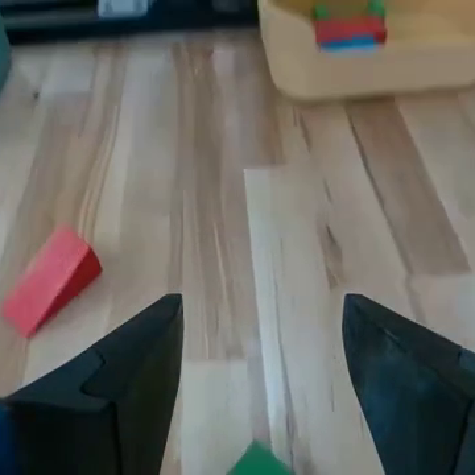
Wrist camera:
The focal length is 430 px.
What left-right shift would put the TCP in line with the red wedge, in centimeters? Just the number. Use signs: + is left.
+11.5
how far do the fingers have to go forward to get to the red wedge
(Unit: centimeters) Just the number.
13.3
